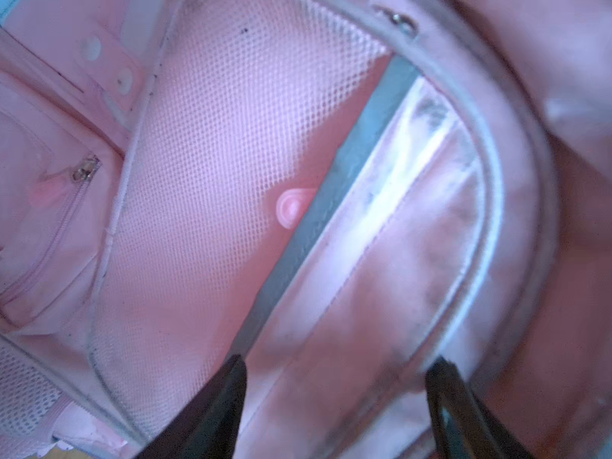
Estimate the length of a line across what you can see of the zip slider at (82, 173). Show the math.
Physical size ≈ 2.0 cm
Edge pixels: (74, 181), (98, 159)
Size in the image = √((98 - 74)² + (181 - 159)²) = 33 px
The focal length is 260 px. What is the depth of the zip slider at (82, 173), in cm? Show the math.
Distance = focal length × physical size / size in the image = 260 × 2.0 / 33 = 15.8 cm
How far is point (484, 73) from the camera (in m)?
0.07
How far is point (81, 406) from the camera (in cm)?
15.7
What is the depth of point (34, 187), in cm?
15.9
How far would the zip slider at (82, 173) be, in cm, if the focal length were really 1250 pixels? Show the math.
Distance = focal length × physical size / size in the image = 1250 × 2.0 / 33 = 75.8 cm
